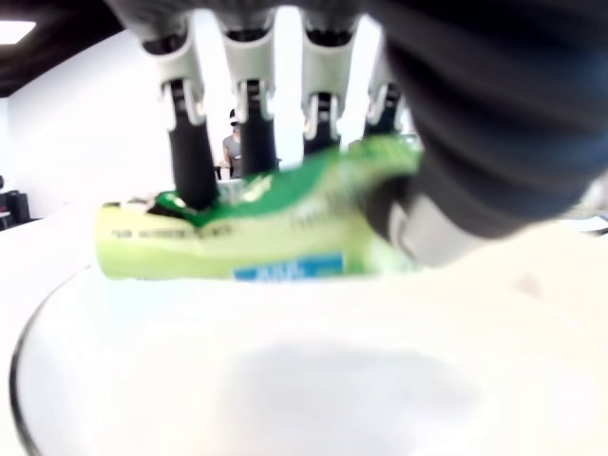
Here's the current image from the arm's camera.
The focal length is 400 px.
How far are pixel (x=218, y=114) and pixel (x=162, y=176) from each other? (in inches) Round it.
Somewhere around 32 in.
